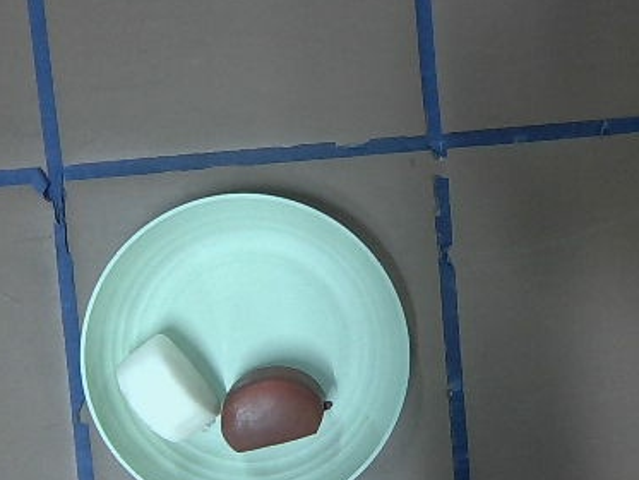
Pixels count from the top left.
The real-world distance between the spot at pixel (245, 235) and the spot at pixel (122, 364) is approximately 10.9 cm.
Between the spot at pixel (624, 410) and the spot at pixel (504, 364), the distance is 8.4 cm.
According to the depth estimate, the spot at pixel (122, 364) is 49.3 cm from the camera.
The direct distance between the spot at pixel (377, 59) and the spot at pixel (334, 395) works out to 21.5 cm.
